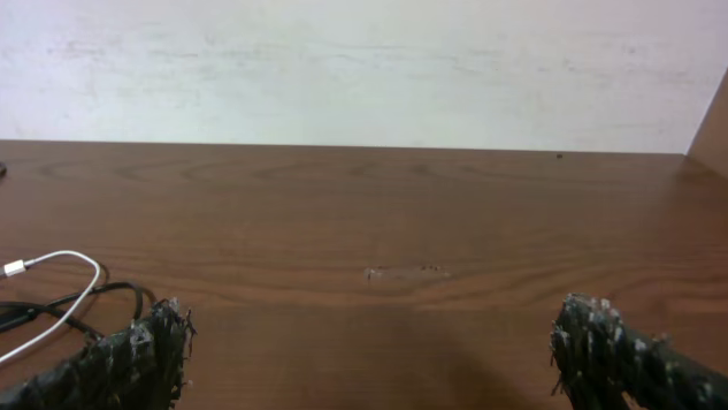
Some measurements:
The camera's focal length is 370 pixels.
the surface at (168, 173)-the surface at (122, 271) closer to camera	the surface at (122, 271)
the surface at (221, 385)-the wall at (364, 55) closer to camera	the surface at (221, 385)
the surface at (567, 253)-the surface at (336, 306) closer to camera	the surface at (336, 306)
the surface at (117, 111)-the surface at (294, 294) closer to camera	the surface at (294, 294)
